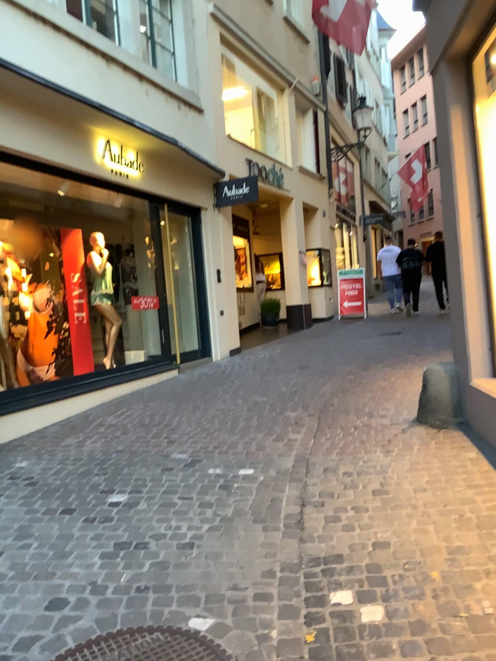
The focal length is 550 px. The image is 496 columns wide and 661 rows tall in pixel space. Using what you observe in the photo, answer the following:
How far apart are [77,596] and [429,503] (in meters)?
1.79

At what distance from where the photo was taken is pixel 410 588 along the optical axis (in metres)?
2.18

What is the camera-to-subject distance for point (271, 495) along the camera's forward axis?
3.24m

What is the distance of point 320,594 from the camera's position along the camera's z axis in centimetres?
222

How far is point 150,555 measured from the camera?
102 inches

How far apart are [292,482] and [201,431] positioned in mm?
1424

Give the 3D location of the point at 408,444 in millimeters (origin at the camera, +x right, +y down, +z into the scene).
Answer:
(1137, 853, 3885)

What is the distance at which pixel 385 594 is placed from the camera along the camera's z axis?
7.11 ft

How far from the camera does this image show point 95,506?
3186 millimetres

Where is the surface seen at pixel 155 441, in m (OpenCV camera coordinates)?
(-0.74, 0.96, 4.45)

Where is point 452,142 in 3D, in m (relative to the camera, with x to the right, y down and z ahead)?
(1.42, -1.26, 3.83)

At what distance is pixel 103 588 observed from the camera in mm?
2334

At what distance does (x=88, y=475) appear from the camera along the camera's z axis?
3.72 meters

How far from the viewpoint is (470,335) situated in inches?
151

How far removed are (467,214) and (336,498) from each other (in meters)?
2.11

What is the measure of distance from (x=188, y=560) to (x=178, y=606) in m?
0.35

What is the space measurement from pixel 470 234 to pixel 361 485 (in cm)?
185
